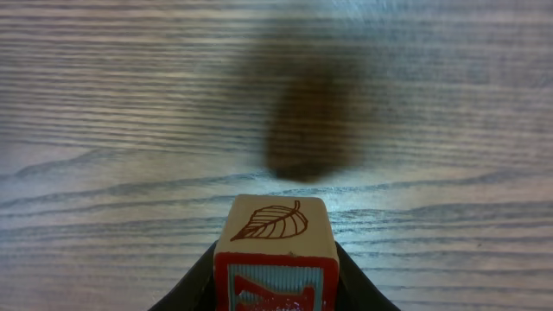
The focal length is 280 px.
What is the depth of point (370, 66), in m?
0.10
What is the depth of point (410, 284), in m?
0.13
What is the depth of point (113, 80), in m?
0.12
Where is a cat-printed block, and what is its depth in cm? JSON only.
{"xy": [277, 264], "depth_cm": 6.6}
